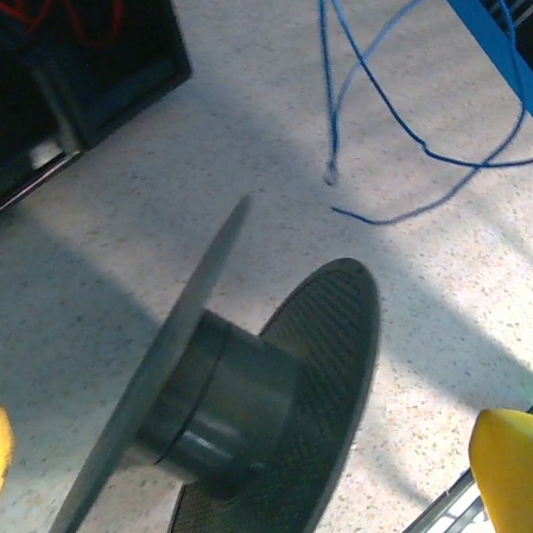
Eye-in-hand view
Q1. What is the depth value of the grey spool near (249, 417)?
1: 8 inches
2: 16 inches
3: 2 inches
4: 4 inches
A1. 1

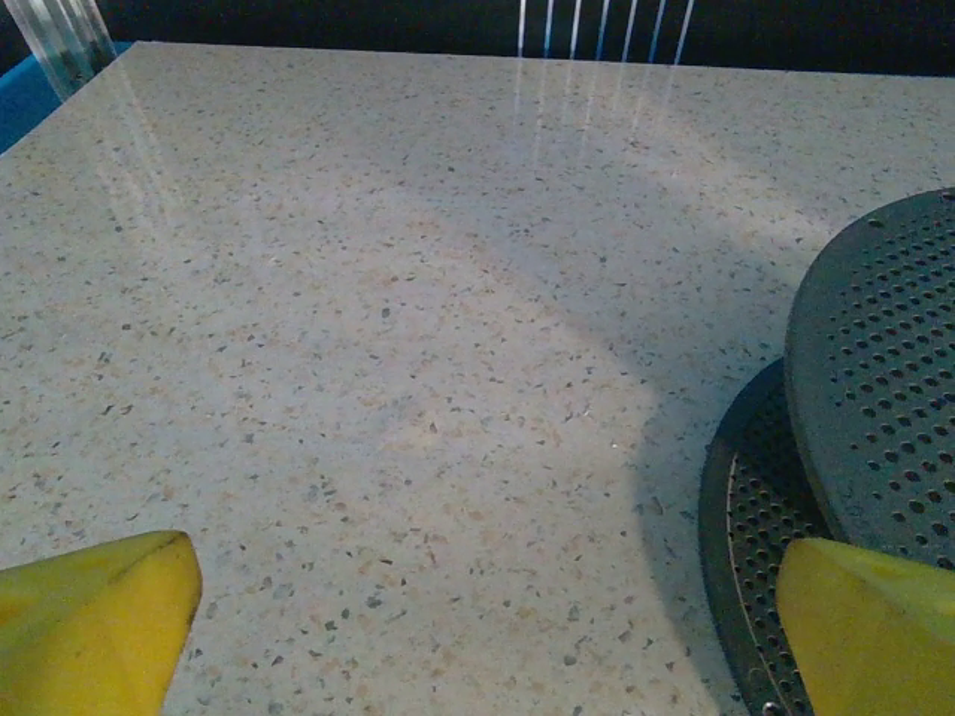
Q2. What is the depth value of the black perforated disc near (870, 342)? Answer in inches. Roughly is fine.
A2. 6 inches

